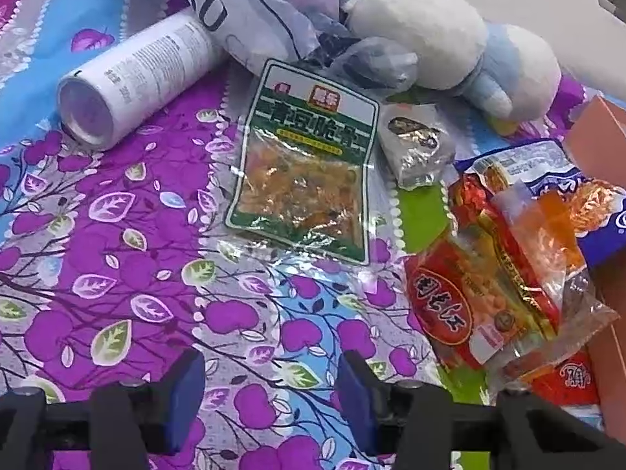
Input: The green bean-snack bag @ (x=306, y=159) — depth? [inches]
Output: 13.7 inches.
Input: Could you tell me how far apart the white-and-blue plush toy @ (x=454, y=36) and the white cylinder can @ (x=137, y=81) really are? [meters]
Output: 0.280 meters.
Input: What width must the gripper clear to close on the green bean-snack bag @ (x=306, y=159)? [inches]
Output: 3.8 inches.
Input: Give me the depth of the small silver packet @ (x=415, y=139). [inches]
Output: 14.3 inches.
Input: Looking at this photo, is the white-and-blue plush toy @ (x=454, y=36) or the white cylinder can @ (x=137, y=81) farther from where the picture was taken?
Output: The white-and-blue plush toy.
